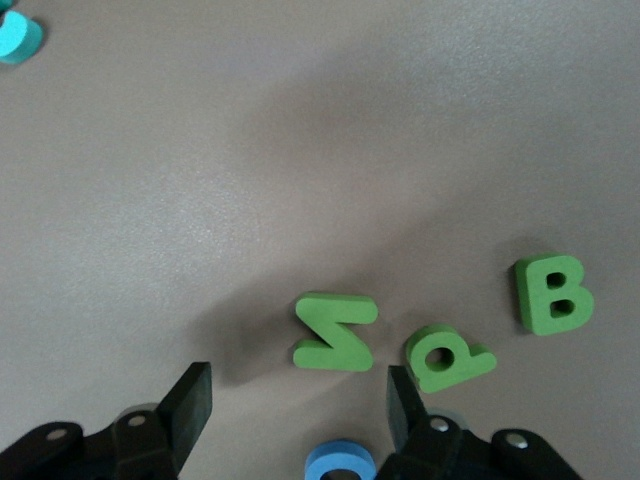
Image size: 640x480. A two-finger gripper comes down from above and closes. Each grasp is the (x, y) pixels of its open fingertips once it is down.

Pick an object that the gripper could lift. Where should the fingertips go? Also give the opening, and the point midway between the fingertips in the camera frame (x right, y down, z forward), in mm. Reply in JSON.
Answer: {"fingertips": [[256, 360], [415, 296]], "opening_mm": 71, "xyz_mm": [5, 34, 158]}

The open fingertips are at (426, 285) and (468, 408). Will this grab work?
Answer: Yes

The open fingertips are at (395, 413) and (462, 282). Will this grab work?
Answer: Yes

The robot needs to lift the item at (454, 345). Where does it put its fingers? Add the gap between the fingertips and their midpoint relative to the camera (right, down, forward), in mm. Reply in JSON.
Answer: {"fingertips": [[425, 299], [465, 396]], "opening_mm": 47, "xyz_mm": [51, 43, 160]}

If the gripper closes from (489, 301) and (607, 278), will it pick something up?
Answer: Yes

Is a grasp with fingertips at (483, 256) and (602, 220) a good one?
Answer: No

